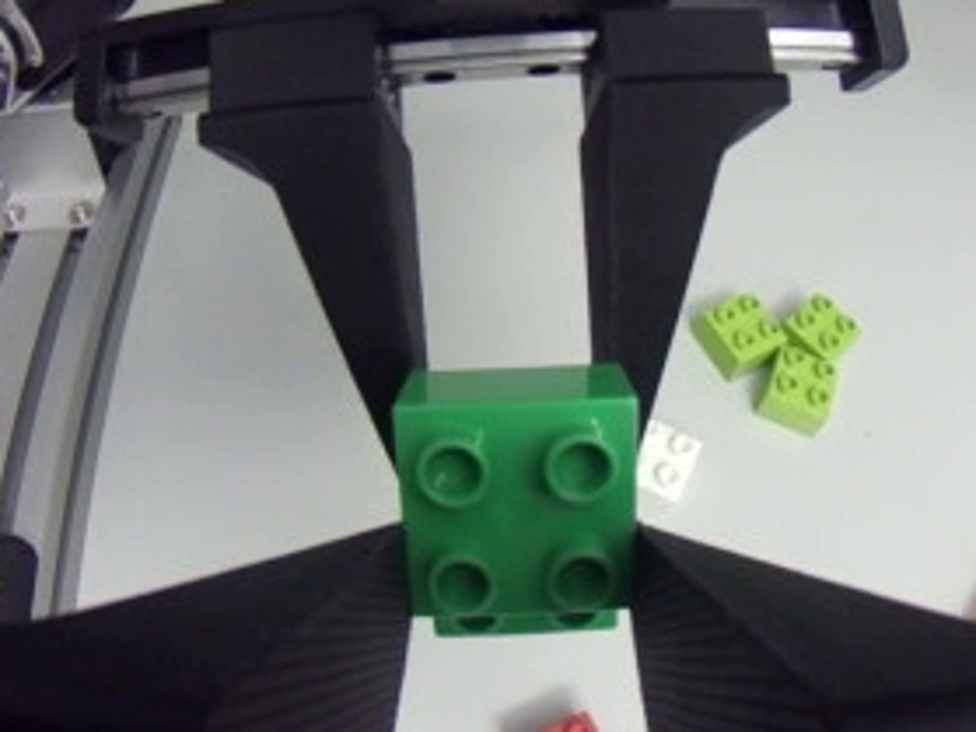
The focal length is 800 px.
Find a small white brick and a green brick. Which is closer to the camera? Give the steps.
Small white brick: pixel (669, 467), depth ~ 31.9 cm
Green brick: pixel (519, 495), depth ~ 10.9 cm
Depths: 10.9 < 31.9
Closer: green brick
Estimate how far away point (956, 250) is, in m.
0.45
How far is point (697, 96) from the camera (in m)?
0.13
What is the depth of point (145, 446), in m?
0.32
